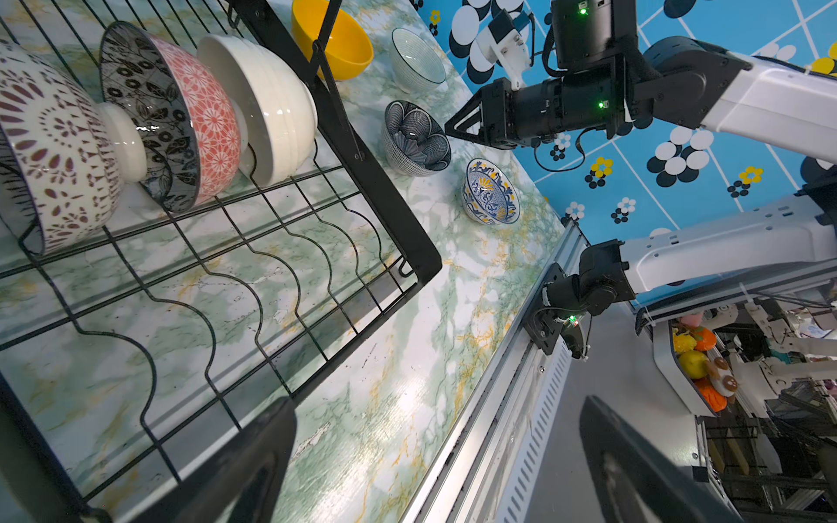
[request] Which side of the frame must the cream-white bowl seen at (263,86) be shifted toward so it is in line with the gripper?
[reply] right
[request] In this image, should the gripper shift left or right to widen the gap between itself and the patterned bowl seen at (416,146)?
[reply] right
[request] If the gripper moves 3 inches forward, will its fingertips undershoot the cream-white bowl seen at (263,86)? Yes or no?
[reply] yes
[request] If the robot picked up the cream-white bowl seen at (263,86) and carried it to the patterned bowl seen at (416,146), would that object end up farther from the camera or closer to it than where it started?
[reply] farther
